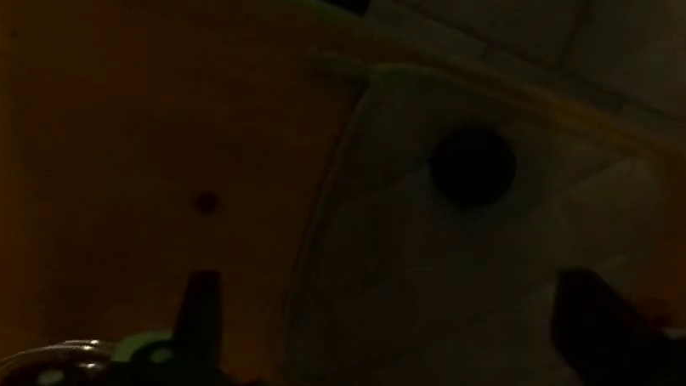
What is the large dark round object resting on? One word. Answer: Mat
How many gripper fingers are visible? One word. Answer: Two
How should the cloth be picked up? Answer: Pinch it by an edge or corner and lift gently.
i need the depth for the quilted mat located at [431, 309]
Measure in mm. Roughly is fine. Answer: 400
